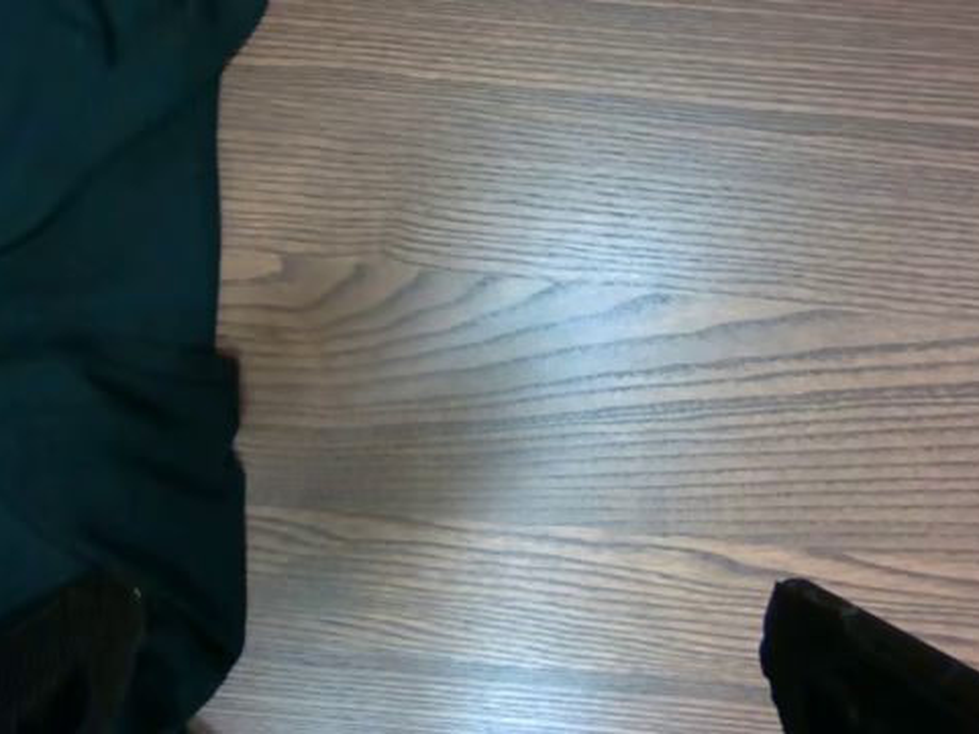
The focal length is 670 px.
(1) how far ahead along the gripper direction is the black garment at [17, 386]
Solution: 193 millimetres
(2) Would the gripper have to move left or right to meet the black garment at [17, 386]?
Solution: left
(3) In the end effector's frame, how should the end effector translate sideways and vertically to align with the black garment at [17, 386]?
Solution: 198 millimetres left; 66 millimetres down
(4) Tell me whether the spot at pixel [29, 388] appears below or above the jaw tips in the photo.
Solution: above
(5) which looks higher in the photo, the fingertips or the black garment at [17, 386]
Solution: the black garment at [17, 386]
